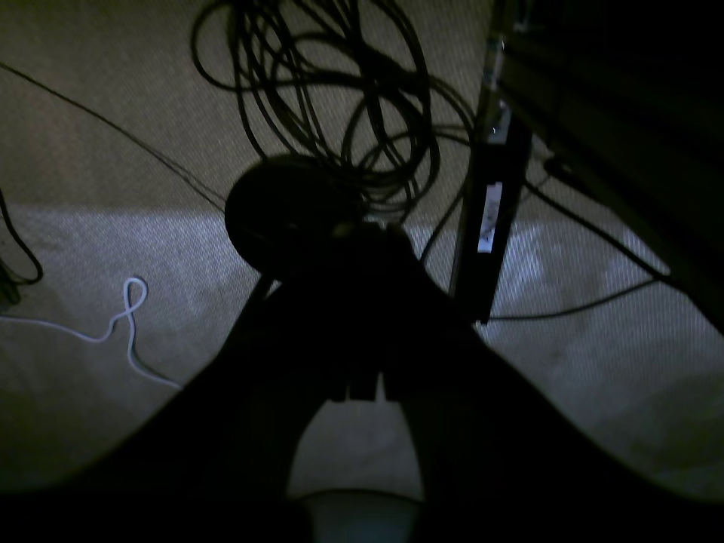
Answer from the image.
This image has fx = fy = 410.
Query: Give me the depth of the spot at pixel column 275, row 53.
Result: 61.2 centimeters
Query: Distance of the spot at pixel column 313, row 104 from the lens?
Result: 64.8 centimeters
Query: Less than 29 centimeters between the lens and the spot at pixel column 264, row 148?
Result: Nope
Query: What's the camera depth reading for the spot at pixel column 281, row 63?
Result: 61.8 centimeters
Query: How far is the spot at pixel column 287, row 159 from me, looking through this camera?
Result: 69.2 centimeters
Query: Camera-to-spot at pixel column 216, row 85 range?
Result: 63.5 centimeters
